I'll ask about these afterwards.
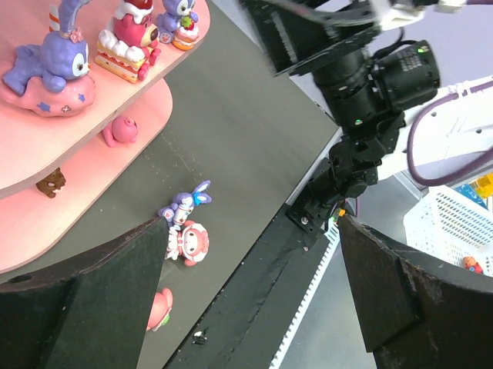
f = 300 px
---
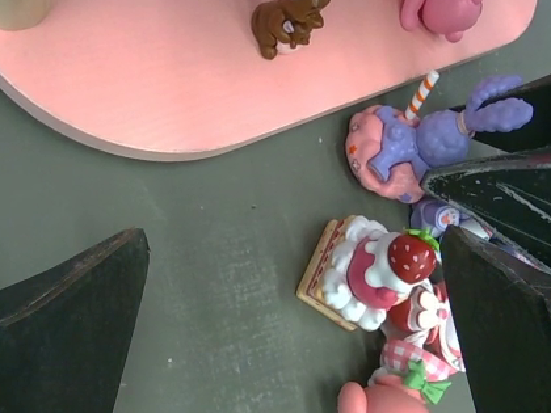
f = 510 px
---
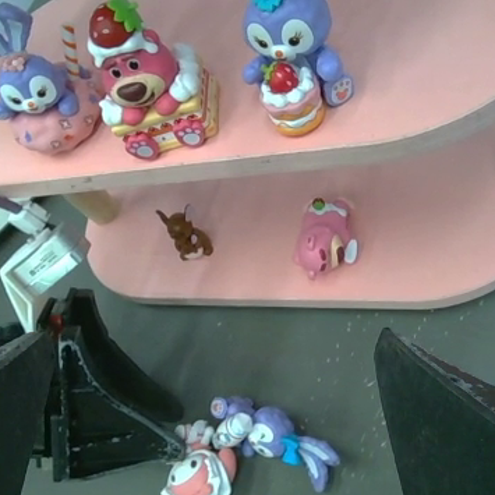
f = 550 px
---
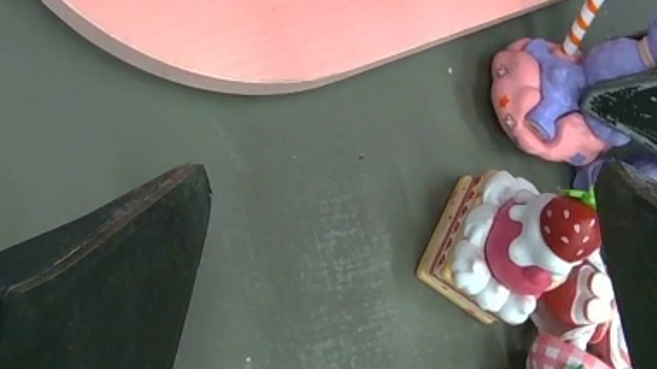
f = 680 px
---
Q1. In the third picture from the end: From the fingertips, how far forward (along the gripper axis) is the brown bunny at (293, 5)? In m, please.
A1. 0.125

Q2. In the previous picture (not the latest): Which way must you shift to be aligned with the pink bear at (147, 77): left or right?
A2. left

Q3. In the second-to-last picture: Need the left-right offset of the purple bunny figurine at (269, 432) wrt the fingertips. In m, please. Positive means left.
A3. -0.032

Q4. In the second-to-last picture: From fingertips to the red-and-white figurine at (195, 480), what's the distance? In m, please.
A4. 0.245

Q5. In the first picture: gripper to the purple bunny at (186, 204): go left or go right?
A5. left

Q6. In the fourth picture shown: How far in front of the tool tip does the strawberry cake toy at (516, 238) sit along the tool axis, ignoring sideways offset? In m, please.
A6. 0.027

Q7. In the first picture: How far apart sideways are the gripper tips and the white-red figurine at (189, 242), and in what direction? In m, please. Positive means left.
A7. +0.083

